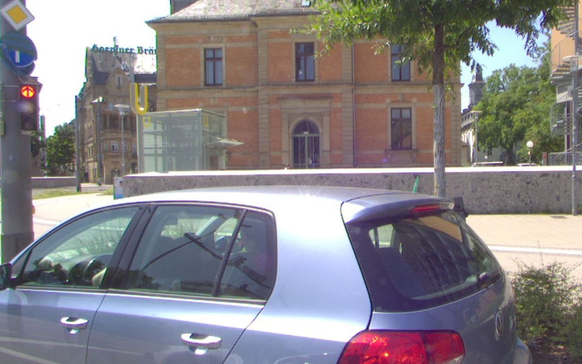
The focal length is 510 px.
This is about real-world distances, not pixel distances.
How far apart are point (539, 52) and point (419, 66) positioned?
1201 mm

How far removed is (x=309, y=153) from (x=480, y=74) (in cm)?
3379

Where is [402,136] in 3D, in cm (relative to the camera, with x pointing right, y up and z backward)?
(734, 290, -3294)

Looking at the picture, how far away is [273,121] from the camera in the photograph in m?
33.1

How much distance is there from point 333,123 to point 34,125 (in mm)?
24145

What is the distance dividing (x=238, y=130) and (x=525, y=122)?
1838 inches

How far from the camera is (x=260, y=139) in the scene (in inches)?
1306

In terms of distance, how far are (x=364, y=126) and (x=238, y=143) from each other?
840 cm

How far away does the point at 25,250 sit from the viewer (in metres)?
3.17

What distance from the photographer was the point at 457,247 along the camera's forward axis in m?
2.74

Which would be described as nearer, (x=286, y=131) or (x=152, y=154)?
(x=152, y=154)

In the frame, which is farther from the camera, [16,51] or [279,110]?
[279,110]

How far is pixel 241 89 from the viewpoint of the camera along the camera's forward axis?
34.0 m

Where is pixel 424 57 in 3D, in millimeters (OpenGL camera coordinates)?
(1304, 1178, -4902)

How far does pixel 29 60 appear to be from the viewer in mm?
9721

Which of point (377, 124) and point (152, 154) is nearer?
point (152, 154)

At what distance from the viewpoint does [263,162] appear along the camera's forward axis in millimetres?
33163

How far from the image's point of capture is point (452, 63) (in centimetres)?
519

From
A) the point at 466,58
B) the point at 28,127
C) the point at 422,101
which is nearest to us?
the point at 466,58

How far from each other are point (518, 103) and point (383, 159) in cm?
5286

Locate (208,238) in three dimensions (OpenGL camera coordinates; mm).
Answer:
(-681, -453, -4343)

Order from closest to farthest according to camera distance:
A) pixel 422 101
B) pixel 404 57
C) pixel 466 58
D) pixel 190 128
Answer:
pixel 466 58 → pixel 404 57 → pixel 190 128 → pixel 422 101

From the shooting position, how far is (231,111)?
112 ft
